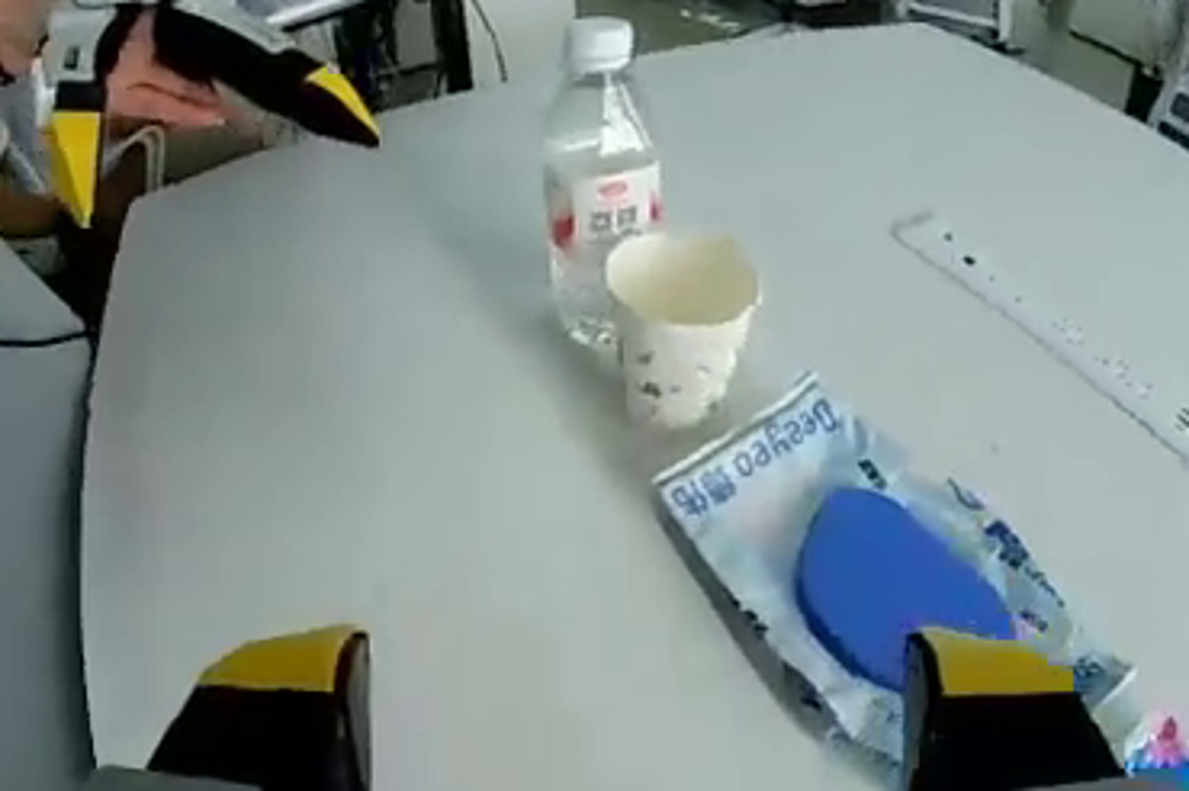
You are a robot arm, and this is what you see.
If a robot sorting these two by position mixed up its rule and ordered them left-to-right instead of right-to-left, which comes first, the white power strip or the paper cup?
the paper cup
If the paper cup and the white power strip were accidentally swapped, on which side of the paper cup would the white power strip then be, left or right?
left
